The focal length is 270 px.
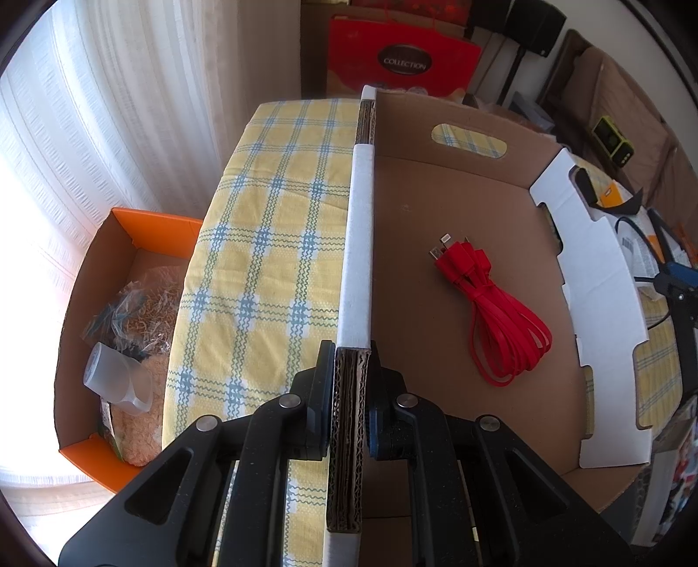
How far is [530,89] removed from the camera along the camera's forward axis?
2.262ft

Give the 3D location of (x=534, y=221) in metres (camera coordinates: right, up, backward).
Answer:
(0.160, 0.052, -0.186)

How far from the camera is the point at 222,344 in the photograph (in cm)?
13.1

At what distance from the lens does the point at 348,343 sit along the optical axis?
0.239ft

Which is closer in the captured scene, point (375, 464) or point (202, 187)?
point (375, 464)

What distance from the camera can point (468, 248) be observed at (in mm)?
130

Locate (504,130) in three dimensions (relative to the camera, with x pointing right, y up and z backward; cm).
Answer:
(12.4, 11.9, -15.9)

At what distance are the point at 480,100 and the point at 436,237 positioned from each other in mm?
664

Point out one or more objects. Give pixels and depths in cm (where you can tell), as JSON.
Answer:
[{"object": "red cable", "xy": [489, 305]}, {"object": "cardboard box", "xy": [436, 183], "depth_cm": 19.0}]

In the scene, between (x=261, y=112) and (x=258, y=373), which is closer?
(x=258, y=373)

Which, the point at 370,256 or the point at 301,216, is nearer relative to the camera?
the point at 370,256

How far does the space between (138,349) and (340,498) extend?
289 millimetres

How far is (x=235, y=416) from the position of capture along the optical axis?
116 millimetres

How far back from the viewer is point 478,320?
132 mm

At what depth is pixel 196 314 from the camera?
0.14 meters

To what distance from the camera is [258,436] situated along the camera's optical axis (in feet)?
0.20

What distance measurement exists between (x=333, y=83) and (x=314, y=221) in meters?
0.50

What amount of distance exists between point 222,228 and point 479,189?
198 millimetres
